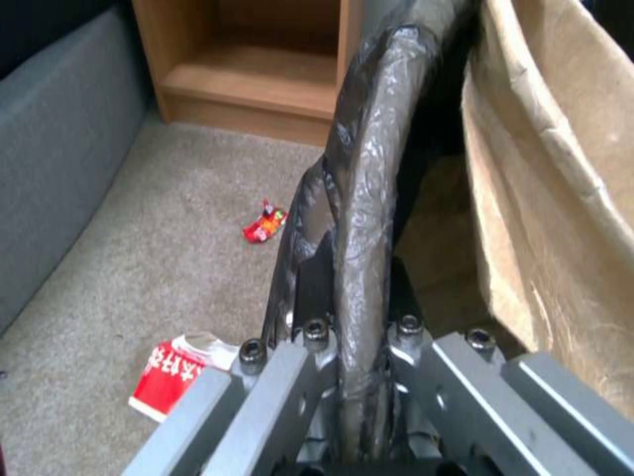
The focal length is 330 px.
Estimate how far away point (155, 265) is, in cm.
48.9
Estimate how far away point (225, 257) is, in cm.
50.5
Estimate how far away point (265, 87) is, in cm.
69.6
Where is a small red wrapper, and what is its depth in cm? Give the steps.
Pixel: (265, 224)
Endpoints: (252, 243), (277, 207)
Span in the image = √((277 − 252)² + (243 − 207)²) = 44 px
True span ≈ 7.3 cm
Distance = focal length × true span / span in the image = 330 × 7.3 / 44 = 54.8 cm
